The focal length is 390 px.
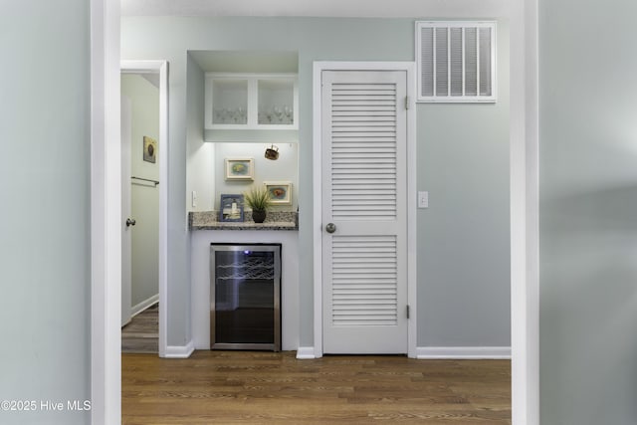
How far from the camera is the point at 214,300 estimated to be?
2.87 m

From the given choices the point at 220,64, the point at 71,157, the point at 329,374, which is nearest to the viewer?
the point at 71,157

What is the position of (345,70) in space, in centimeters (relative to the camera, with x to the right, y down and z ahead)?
(19, -101, 276)

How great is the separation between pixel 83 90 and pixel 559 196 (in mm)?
1675

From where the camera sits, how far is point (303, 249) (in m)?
2.79

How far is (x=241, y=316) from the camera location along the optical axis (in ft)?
9.41

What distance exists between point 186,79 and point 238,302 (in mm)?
1658

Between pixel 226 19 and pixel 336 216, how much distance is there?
160cm

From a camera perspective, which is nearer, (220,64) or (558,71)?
(558,71)

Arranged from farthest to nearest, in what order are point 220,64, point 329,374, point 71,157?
point 220,64 > point 329,374 > point 71,157

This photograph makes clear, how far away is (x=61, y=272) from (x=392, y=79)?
232 cm

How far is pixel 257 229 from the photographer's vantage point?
2863mm

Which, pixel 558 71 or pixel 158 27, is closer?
pixel 558 71

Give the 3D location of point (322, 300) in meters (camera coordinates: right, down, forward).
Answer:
(0.03, 0.62, 2.78)

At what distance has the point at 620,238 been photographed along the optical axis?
136 centimetres

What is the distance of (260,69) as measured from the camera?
314 centimetres

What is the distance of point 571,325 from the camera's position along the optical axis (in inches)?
54.2

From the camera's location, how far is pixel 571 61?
138 centimetres

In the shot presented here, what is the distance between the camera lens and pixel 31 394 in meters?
1.11

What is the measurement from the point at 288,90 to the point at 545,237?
249cm

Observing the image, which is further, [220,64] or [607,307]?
[220,64]

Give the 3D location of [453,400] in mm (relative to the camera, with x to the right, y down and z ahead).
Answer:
(736, 1027, 2129)

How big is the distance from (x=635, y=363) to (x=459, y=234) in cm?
144
